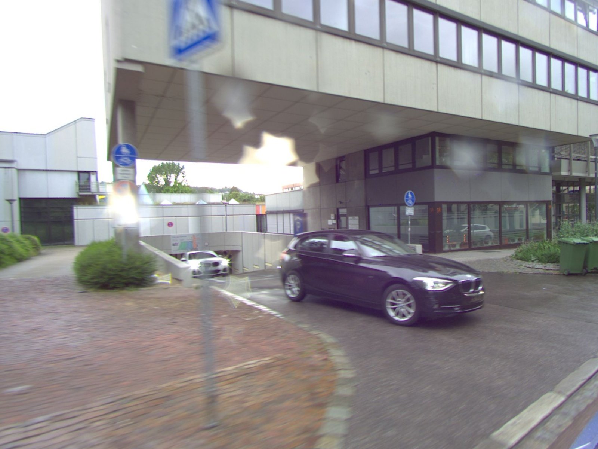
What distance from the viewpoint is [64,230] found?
127ft

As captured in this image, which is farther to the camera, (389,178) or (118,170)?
(389,178)

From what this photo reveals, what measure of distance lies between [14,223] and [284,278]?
29931mm

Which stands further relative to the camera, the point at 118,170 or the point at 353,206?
the point at 353,206

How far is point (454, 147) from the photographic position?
16893mm

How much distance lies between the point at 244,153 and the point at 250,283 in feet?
40.8

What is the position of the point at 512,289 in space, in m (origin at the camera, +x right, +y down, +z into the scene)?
(4.93, 1.45, 8.35)

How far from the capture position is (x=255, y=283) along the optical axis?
10.4 m

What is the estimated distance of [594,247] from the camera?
35.4 ft

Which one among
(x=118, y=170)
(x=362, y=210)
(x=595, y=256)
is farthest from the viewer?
(x=362, y=210)

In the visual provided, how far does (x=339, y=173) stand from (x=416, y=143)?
5.16 m

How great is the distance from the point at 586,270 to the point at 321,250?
28.7 feet

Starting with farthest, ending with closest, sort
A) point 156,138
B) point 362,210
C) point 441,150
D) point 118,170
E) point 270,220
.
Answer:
point 270,220
point 362,210
point 441,150
point 156,138
point 118,170

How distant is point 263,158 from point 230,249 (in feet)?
39.0

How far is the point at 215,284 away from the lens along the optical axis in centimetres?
1113

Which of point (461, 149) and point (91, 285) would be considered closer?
point (91, 285)

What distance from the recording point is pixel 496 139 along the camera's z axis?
18.4 metres

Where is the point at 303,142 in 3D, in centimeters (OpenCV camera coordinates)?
(26, -394, 1858)

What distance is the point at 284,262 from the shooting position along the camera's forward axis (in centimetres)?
793

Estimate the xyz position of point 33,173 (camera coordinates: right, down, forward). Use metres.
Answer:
(-25.45, -4.69, 37.02)

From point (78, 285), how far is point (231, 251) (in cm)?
2468

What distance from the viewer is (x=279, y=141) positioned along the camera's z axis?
18.2 meters

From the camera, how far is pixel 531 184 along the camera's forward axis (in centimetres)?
1985
